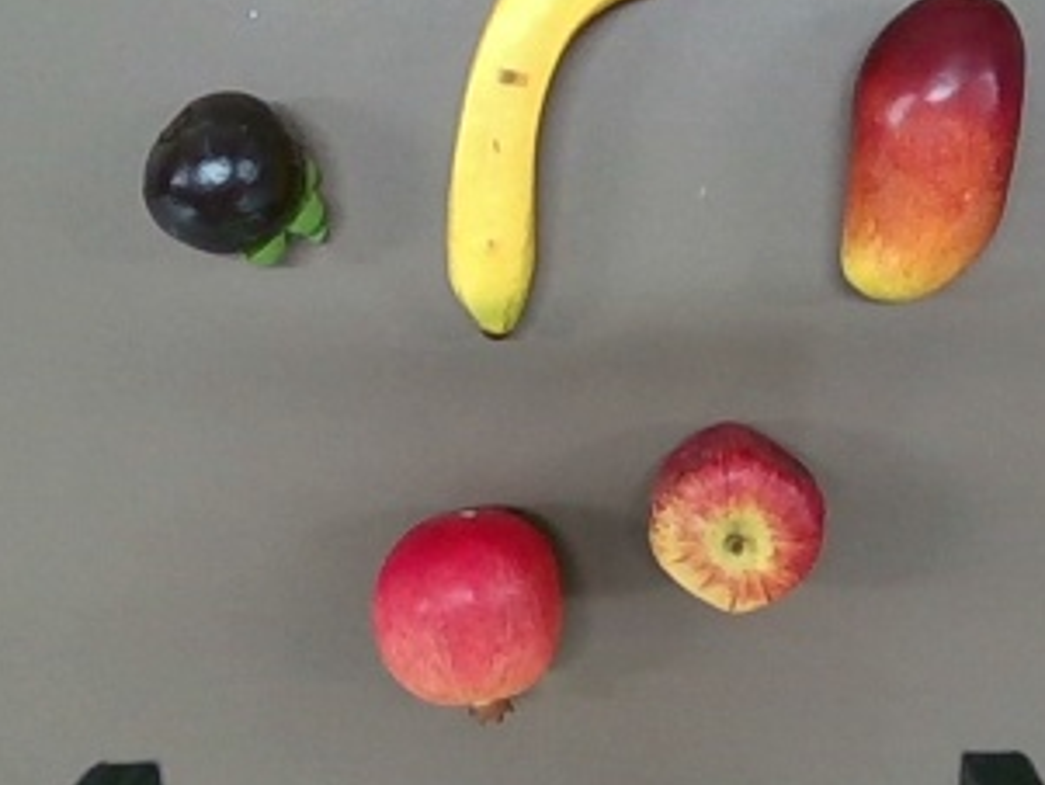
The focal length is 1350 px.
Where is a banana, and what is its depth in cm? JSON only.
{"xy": [501, 126], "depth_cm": 51.3}
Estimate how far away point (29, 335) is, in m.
0.571
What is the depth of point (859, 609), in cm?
58.4
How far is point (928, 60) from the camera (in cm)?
48.6
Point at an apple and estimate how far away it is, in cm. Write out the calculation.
Position in the image: (737, 515)
Edge pixels: (670, 455), (797, 582)
Size in pixels = √((797 − 670)² + (582 − 455)²) = 180 px
Real size ≈ 7.0 cm
Depth = focal length × real size ÷ size in pixels = 1350 × 7.0 ÷ 180 = 52.5 cm
